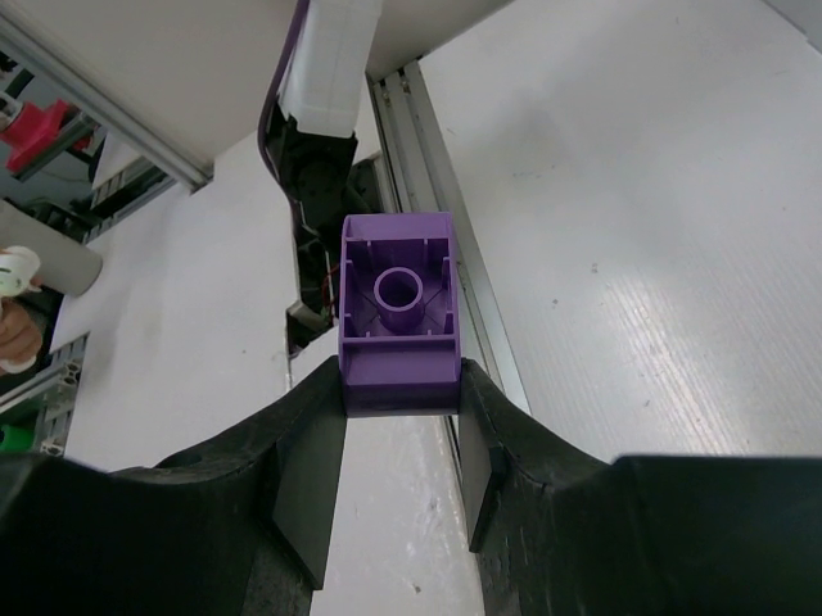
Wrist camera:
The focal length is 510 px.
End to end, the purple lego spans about 6 cm.
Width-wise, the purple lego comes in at 3 cm.
